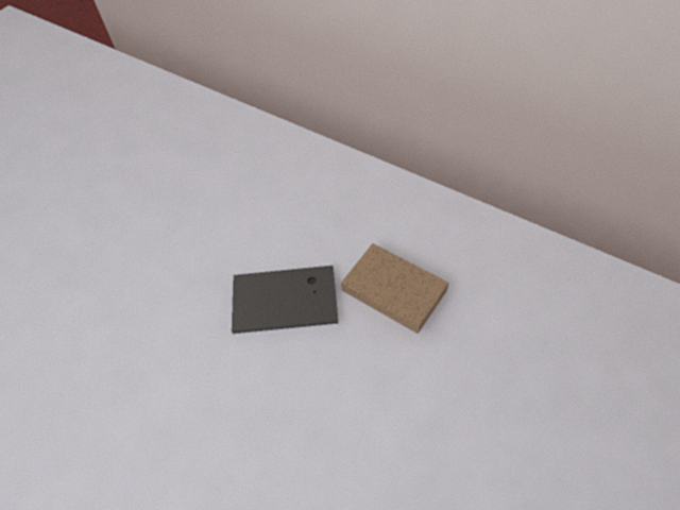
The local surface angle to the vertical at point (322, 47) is 0°.
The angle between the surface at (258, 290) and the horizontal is 0°.
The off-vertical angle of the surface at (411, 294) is 90°.
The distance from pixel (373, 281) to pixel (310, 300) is 89 millimetres.
